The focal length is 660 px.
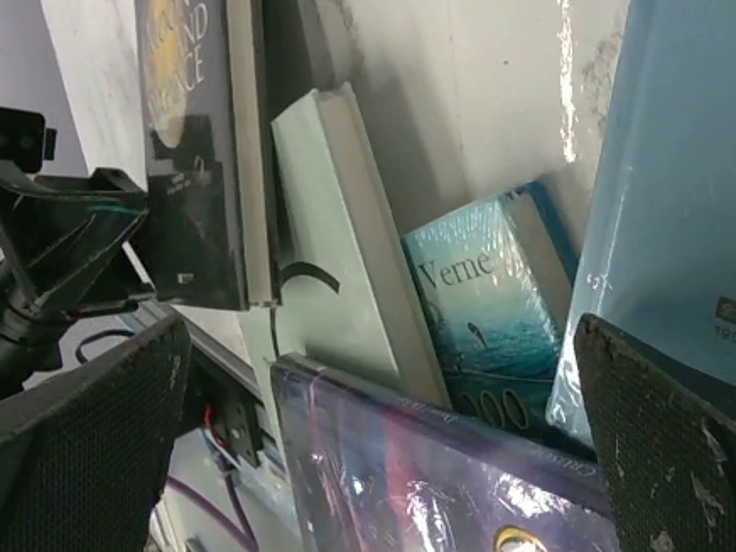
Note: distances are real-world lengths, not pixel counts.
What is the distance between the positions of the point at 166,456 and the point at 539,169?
0.14 metres

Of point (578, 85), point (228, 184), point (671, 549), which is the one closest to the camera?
point (671, 549)

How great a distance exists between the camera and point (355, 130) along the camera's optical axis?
23.4 centimetres

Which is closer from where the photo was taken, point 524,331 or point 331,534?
point 524,331

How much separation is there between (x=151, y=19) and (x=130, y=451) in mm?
285

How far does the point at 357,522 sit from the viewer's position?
0.780 feet

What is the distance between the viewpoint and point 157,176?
33.7 centimetres

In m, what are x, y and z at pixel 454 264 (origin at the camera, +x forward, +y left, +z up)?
(0.223, -0.029, 0.004)

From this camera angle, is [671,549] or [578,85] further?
[578,85]

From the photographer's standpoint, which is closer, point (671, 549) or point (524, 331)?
point (671, 549)

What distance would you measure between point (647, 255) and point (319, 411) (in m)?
0.14

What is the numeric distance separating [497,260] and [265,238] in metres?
0.09

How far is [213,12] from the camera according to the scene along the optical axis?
25.6 cm

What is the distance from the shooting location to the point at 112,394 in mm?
109

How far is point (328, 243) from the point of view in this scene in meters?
0.25

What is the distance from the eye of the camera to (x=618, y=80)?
13.9 centimetres

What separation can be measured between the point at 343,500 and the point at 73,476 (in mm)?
161

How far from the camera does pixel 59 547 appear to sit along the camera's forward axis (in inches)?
3.67

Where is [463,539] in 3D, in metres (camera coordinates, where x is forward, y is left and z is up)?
(0.173, -0.025, -0.068)

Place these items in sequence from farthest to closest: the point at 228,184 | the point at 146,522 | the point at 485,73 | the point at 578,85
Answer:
the point at 228,184 > the point at 485,73 > the point at 578,85 > the point at 146,522

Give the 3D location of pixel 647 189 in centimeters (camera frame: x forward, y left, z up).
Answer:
(13.6, -5.9, 1.8)

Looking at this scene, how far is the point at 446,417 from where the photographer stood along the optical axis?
19.2cm

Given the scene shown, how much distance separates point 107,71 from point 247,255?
378 mm
